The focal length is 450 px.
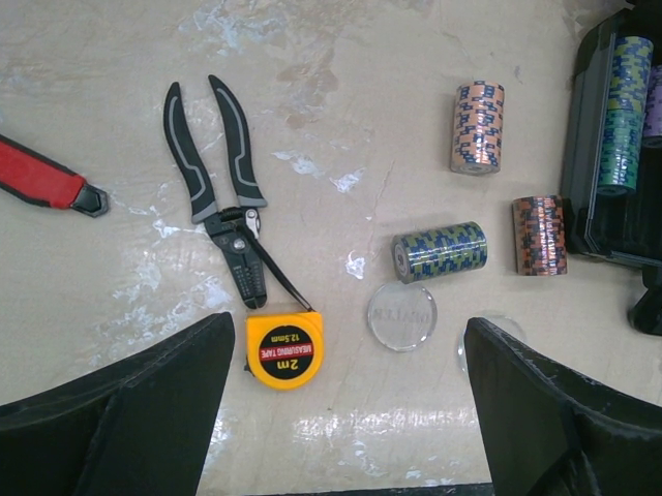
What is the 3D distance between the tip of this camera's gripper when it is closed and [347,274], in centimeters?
21.5

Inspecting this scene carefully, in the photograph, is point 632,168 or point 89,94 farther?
point 632,168

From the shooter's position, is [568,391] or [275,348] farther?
[275,348]

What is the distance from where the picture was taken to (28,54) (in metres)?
0.33

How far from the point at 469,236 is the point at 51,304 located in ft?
1.01

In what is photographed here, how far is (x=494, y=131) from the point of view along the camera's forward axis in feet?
1.14

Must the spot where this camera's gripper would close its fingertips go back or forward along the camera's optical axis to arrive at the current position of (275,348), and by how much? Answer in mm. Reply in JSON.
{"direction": "forward", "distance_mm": 183}

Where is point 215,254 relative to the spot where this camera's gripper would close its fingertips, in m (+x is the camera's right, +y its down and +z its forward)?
(-0.093, -0.020, 0.199)

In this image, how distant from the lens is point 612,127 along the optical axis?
0.36 metres

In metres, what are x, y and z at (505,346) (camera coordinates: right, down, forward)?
(0.043, 0.024, 0.106)

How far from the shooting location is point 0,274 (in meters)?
0.32

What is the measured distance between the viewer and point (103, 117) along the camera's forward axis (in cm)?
33.8

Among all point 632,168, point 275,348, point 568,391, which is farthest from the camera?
point 632,168

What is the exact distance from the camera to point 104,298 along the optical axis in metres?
0.33

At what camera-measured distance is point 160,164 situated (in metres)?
0.34

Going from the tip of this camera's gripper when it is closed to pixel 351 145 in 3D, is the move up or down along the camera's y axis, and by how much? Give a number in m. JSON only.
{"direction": "up", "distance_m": 0.110}

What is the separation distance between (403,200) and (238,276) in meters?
0.15

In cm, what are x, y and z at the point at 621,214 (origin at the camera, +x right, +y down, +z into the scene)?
(26.4, -3.1, 38.1)

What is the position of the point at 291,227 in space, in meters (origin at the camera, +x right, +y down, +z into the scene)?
(-0.030, -0.016, 0.357)

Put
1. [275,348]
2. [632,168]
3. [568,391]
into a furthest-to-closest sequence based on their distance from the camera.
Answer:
[632,168] > [275,348] > [568,391]

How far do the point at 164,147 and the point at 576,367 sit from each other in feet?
1.32

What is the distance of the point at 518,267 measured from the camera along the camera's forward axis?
37.5cm

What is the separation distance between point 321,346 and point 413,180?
157mm

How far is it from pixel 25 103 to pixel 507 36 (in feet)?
1.29

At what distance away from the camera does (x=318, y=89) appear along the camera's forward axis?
14.37 inches

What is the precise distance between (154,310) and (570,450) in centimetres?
31.9

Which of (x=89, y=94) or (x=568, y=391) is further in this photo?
(x=89, y=94)
